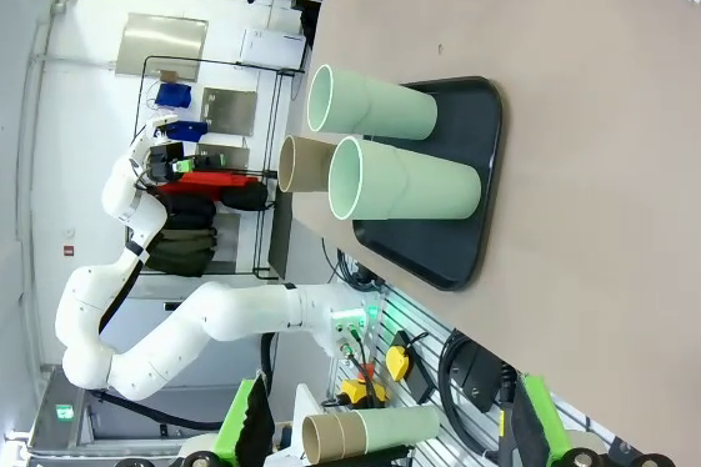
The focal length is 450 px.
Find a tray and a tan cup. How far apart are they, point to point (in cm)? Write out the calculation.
Tray: pixel (437, 250), depth ≈ 58.7 cm
Tan cup: pixel (305, 160), depth ≈ 62.6 cm
Difference across the image ≈ 22.4 cm
Depth difference = 62.6 − 58.7 = 3.9 cm
Distance = √(difference across the image² + depth difference²) = √(22.4² + 3.9²) = 22.7 cm
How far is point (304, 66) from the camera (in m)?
3.908
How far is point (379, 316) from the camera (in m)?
1.027
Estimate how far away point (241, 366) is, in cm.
423.4
